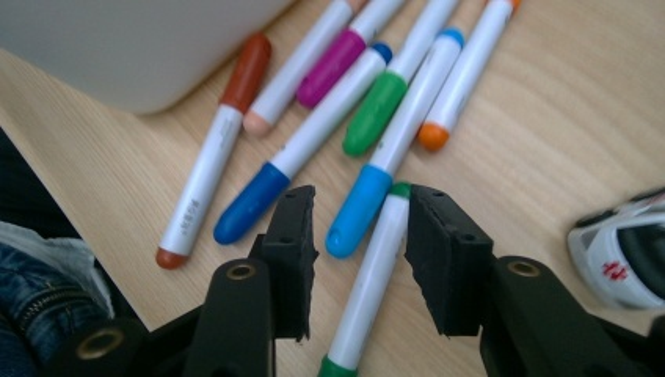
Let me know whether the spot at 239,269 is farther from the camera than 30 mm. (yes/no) yes
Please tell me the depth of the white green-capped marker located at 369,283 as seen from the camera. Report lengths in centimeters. 15.5 cm
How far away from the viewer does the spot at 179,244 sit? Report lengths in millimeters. 168 mm
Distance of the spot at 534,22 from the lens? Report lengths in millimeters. 189 mm
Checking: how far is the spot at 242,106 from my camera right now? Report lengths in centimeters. 18.1 cm
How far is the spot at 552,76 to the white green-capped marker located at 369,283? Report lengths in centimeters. 14.7 cm
